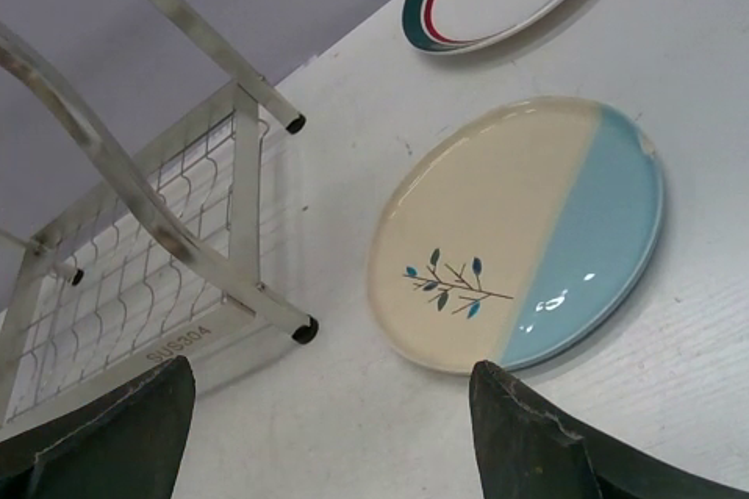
To spot the round cream-and-blue plate at <519, 232> near the end of an edge-to-edge sweep of the photo, should the sweep begin at the right or left edge?
1. right
2. left
2. left
A hand reaching in from which edge of the photo is more likely to knock the round cream-and-blue plate at <519, 232>, left or right?
1. left
2. right
2. right
